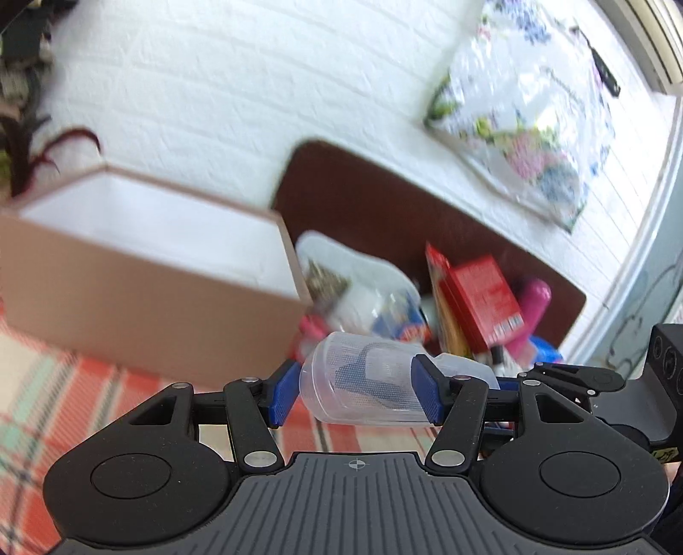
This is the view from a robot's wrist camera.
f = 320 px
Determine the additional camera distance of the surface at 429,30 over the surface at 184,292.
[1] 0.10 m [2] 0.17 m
[2]
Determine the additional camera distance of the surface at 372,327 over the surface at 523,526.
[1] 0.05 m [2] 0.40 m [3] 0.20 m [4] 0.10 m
[2]
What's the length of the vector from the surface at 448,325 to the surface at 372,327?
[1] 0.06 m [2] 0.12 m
[2]
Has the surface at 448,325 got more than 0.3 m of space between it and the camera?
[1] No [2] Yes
[2]
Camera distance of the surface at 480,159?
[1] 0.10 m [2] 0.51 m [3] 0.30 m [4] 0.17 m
[2]
